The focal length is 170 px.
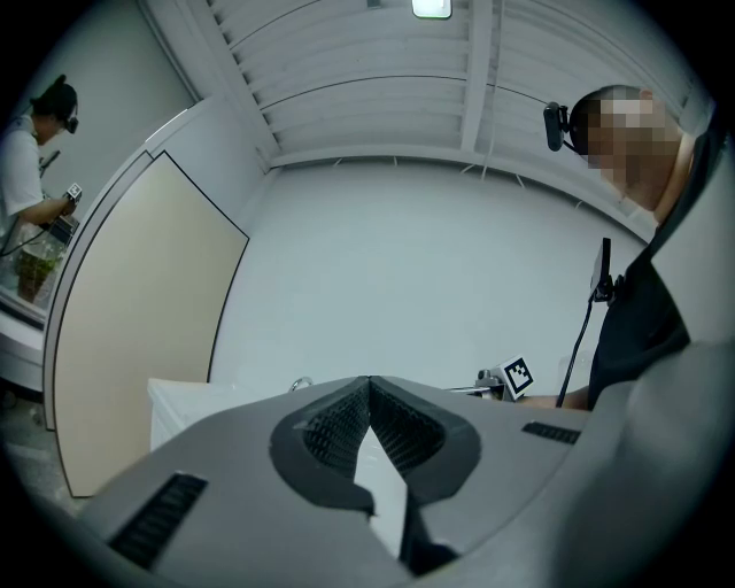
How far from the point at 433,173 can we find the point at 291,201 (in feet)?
4.075

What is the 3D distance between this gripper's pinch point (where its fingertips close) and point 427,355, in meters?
0.713

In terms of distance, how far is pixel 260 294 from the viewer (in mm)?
1007

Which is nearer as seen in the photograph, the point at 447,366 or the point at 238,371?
the point at 447,366

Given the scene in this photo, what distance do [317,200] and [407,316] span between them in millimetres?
1158

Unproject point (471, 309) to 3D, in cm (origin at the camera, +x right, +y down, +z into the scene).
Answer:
(50.3, 7.8, 78.2)

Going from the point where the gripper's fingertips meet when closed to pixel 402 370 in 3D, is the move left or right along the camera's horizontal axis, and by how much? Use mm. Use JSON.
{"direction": "right", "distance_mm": 141}

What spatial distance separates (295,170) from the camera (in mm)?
1608

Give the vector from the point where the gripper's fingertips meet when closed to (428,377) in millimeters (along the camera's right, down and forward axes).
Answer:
(255, 314, 588)

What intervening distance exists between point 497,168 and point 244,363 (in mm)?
2285

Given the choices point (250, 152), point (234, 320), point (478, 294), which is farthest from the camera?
point (250, 152)

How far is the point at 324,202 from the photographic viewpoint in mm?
1258

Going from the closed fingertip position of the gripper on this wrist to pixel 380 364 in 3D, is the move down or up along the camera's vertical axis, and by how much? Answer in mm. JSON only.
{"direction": "down", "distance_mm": 267}

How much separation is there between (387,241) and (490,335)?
29.69 inches

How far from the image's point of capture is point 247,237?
1225 mm

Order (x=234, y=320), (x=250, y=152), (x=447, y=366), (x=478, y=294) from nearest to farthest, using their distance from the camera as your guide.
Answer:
(x=447, y=366) → (x=478, y=294) → (x=234, y=320) → (x=250, y=152)

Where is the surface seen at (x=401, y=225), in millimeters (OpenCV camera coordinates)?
(204, -431, 1046)

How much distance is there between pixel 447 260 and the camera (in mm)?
906

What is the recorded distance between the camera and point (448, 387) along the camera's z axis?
665 millimetres

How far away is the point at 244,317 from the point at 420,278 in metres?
1.093

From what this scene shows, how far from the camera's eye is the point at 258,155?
1.392 meters

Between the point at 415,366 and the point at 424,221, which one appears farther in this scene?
the point at 424,221

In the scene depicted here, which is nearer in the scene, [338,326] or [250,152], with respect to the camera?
[338,326]

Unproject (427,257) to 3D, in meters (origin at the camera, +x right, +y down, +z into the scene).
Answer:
(0.327, -0.200, 0.928)

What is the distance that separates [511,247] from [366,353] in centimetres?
105.2

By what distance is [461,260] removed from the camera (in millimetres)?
894

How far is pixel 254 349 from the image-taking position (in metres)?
0.868
